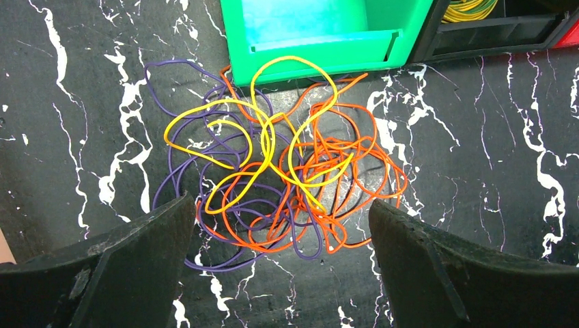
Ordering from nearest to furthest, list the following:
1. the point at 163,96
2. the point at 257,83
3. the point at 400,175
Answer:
the point at 257,83 → the point at 163,96 → the point at 400,175

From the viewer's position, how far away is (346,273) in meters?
0.248

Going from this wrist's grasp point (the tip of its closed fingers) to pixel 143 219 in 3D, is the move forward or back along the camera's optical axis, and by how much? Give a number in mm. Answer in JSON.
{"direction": "back", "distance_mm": 39}

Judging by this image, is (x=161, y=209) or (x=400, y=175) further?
(x=400, y=175)

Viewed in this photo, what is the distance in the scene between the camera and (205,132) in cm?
22.1

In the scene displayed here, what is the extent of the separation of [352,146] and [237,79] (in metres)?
0.102

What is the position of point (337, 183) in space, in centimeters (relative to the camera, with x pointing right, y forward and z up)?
(4.3, 23.7, -1.3)

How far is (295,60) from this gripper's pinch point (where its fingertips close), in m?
0.093

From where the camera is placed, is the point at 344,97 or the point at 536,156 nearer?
the point at 344,97

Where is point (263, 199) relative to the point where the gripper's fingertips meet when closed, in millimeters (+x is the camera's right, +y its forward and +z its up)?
(-14, 78, -7)

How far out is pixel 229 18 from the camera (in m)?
0.154

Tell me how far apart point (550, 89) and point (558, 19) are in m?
0.080

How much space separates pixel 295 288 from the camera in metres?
0.243

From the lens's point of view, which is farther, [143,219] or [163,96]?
[163,96]

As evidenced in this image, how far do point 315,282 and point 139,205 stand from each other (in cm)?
15.2

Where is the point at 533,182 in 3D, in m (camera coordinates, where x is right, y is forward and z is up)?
(0.226, 0.265, -0.014)

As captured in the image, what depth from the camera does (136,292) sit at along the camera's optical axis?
0.093m

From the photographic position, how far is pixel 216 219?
22.8 centimetres

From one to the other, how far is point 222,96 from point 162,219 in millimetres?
131

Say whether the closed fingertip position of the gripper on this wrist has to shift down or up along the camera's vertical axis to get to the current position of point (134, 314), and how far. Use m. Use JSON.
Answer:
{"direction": "down", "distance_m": 0.029}

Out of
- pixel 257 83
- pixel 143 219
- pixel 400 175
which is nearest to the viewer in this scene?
pixel 143 219

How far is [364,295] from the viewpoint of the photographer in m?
0.252

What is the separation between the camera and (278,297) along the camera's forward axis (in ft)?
0.793

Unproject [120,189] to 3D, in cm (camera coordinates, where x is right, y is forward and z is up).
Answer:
(-12.1, 21.7, -1.7)

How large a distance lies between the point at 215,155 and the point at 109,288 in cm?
15.2

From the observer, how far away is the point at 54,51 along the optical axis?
202 millimetres

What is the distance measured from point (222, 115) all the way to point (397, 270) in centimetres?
16.2
